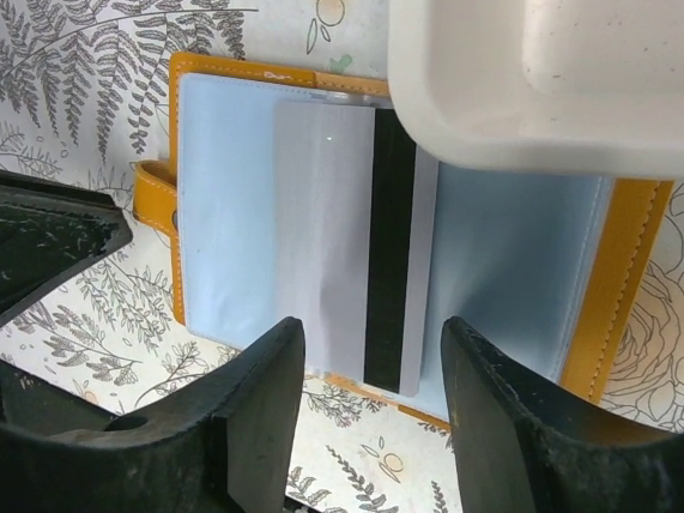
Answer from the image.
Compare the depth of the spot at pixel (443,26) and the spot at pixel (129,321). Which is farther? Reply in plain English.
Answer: The farther one is the spot at pixel (129,321).
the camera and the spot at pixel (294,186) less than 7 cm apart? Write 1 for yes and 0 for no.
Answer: 0
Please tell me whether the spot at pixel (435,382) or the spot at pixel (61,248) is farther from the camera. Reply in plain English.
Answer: The spot at pixel (61,248), I'd say.
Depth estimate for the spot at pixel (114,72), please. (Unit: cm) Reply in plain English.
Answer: Around 20.7 cm.
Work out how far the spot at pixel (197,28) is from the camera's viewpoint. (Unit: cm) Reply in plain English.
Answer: 18.1 cm.
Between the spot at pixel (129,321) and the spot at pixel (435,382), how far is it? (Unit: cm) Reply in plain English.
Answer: Roughly 15.2 cm.
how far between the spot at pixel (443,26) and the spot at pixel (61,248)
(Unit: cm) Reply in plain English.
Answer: Best guess: 15.5 cm.
